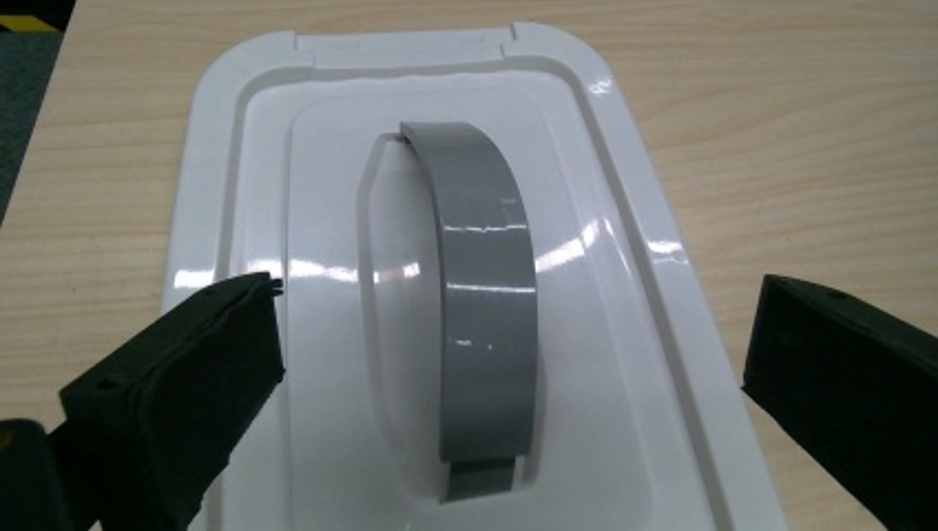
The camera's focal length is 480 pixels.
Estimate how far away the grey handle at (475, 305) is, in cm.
11.6
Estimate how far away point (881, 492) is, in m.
0.065
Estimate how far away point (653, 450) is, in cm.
14.5
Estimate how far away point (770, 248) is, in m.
0.185
